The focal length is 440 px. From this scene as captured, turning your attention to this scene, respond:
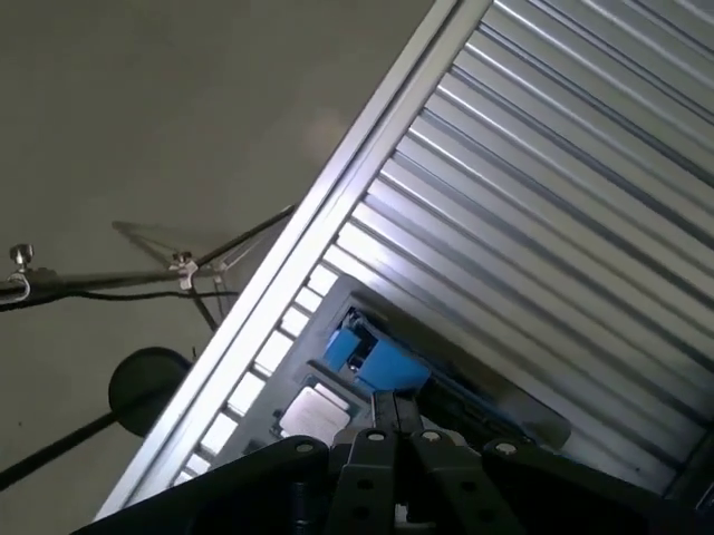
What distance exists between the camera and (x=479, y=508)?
0.274 feet

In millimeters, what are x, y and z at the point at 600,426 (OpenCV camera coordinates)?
(193, 121, 346)

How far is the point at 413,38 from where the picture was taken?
0.349 m

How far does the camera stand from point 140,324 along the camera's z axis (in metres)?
1.131

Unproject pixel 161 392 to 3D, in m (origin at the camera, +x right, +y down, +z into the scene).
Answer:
(-0.473, 0.289, 1.065)

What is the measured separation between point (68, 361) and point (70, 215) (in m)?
0.384

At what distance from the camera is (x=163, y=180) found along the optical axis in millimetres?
1155

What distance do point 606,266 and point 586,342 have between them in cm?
6.2

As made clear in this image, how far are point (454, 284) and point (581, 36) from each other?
0.221m

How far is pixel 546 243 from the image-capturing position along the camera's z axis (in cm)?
34.5

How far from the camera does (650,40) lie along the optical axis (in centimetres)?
34.3

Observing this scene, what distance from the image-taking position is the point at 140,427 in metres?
1.061

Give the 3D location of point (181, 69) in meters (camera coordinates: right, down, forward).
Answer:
(-0.467, -0.544, 1.167)

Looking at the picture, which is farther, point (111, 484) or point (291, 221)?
point (111, 484)

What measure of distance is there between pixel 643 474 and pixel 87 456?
124.3cm

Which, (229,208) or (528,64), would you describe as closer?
(528,64)

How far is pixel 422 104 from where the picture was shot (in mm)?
351

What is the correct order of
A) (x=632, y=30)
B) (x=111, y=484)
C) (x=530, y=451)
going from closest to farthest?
1. (x=530, y=451)
2. (x=632, y=30)
3. (x=111, y=484)

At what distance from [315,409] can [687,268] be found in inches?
12.20

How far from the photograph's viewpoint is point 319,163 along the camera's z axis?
3.759ft

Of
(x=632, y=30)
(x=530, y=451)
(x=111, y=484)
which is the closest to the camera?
(x=530, y=451)

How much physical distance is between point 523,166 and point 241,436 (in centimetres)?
30.3

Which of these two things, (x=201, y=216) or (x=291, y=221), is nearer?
(x=291, y=221)
